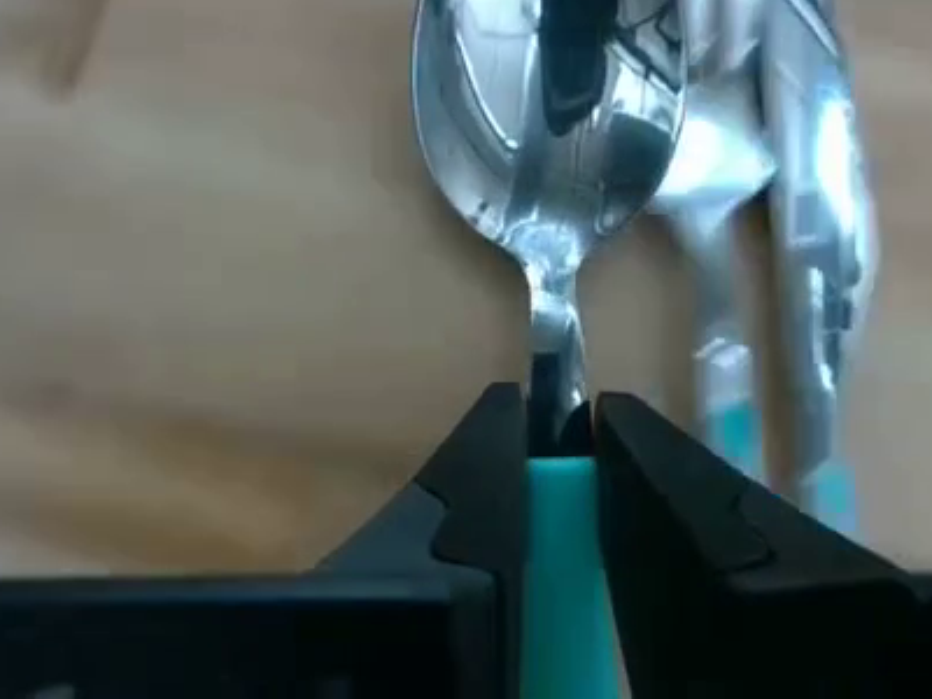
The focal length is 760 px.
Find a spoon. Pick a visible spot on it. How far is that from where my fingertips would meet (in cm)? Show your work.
Where the fingertips would meet: at (559, 417), depth ≈ 11.0 cm
Spoon: at (546, 59), depth ≈ 10.3 cm
Ahead = object depth − fingertip depth = 10.3 − 11.0 = -0.7 cm
Right of the fingertips ≈ -0.2 cm
Down from the fingertips ≈ -5.0 cm
Total distance = √(ahead² + right² + down²) = √((-0.7)² + (-0.2)² + (-5.0)²) = 5.1 cm
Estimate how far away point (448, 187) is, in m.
0.105
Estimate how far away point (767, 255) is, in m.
0.115
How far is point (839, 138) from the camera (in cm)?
11.5
